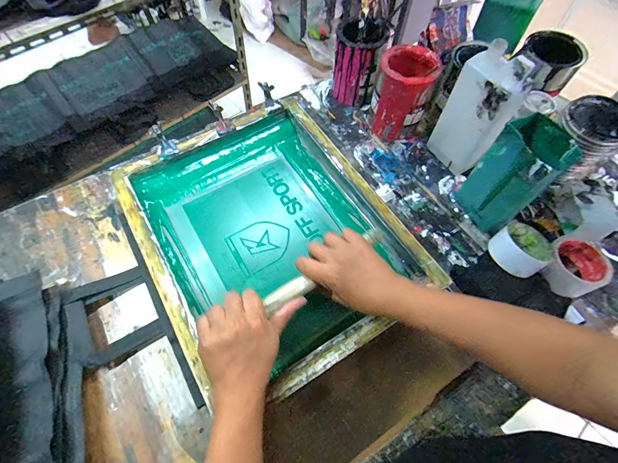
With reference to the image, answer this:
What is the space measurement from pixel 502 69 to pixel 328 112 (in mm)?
360

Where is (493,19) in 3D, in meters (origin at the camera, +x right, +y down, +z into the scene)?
(0.371, -0.426, 0.644)

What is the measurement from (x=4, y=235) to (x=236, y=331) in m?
0.535

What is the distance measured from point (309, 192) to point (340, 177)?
0.068 m

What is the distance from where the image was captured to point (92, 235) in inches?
23.28

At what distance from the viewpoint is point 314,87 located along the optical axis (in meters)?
0.777

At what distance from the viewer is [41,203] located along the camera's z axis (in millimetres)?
623

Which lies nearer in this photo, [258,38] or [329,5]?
[329,5]

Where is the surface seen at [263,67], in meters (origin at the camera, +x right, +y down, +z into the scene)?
(-0.330, -1.203, 2.351)

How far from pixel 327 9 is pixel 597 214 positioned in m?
1.978

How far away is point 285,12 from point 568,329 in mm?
2411

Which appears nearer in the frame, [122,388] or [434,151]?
[122,388]

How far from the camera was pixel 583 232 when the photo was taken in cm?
55.5

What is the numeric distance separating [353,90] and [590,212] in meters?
0.506

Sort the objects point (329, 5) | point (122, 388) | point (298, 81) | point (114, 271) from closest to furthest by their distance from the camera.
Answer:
point (122, 388)
point (114, 271)
point (329, 5)
point (298, 81)

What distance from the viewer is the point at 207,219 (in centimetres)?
60.8

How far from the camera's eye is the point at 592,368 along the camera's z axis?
1.033 ft

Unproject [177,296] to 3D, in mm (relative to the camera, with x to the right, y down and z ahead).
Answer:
(-201, 100, 491)

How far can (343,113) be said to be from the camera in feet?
2.439

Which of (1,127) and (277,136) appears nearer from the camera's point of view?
(277,136)

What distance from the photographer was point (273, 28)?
2.240m

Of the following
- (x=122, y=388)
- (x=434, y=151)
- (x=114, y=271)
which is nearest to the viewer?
(x=122, y=388)

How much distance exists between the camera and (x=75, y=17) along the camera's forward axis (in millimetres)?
872
